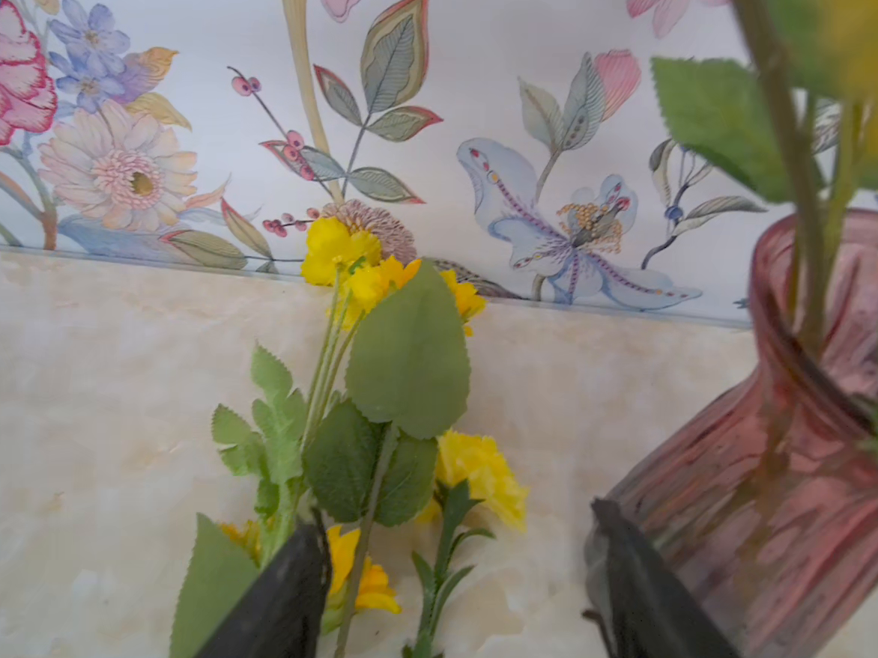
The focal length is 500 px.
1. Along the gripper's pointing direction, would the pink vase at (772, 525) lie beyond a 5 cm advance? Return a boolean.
True
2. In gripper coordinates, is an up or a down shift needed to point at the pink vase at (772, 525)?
down
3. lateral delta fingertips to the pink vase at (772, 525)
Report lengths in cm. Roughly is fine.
right by 11
